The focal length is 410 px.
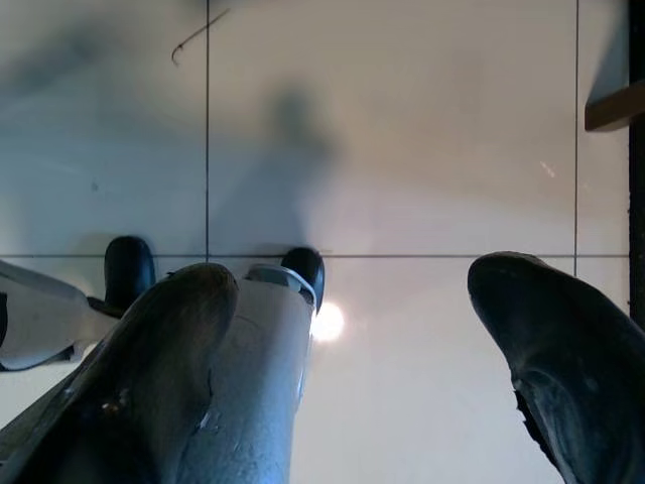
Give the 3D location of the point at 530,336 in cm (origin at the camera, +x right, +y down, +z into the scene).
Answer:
(4.0, 1.9, 7.9)

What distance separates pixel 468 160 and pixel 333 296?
0.947ft

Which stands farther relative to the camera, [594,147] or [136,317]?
[594,147]

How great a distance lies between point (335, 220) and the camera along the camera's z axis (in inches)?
23.60

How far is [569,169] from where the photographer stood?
0.63 metres

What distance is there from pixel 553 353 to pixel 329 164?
0.54m

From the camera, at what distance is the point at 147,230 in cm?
58.9

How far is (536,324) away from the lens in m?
0.08

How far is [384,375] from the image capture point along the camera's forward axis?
61.7 centimetres

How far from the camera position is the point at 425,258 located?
62.3 cm

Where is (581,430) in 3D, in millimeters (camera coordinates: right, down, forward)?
(41, 31, 66)

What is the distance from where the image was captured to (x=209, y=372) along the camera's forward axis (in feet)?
0.29

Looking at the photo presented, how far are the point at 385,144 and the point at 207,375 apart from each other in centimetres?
55.4

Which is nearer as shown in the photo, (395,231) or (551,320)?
(551,320)

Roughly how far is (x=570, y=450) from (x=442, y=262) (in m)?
0.57

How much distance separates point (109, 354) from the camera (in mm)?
64

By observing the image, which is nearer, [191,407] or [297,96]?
[191,407]

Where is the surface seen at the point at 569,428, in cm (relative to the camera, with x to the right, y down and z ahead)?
(4.1, 3.2, 6.8)

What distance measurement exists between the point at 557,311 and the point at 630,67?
76.7 centimetres

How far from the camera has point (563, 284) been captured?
75 mm
